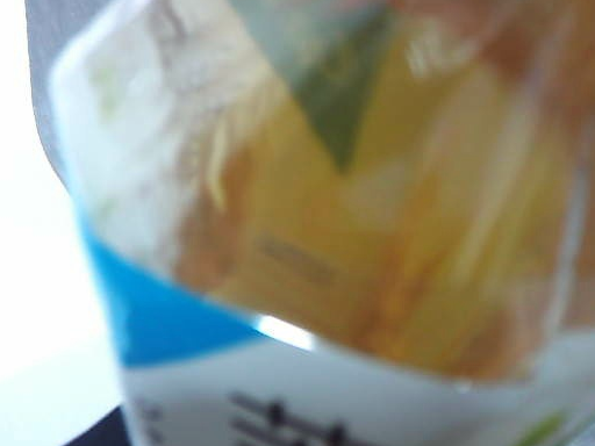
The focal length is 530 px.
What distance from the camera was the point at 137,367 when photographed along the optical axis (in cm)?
16.5

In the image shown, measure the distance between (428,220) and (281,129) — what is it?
78mm

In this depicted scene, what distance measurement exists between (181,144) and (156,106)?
1.00 inches

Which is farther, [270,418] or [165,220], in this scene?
[165,220]

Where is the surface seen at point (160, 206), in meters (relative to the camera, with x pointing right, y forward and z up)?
(-0.060, 0.232, 0.007)

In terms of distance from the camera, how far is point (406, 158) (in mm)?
230

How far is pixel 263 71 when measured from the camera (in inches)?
9.85

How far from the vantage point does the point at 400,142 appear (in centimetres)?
23.1

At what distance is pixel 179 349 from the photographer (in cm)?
17.5

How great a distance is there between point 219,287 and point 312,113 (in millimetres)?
94

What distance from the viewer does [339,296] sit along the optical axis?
0.202 meters

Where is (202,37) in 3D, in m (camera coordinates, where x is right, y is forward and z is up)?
(-0.045, 0.257, 0.089)

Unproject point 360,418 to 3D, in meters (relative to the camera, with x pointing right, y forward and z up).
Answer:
(0.015, 0.127, -0.048)

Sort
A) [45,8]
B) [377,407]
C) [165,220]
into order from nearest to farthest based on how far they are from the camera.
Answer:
[377,407] < [165,220] < [45,8]

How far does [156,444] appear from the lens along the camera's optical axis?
88mm

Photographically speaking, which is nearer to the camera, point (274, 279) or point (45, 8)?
point (274, 279)

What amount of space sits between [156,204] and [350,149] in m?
0.089

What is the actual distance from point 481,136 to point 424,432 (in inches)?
6.36

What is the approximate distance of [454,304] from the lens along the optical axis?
0.217 m

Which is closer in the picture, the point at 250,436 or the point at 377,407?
the point at 250,436

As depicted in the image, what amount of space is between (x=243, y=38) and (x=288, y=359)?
0.172 metres

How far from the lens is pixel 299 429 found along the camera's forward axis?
104mm

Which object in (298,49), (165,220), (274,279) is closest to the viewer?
(274,279)
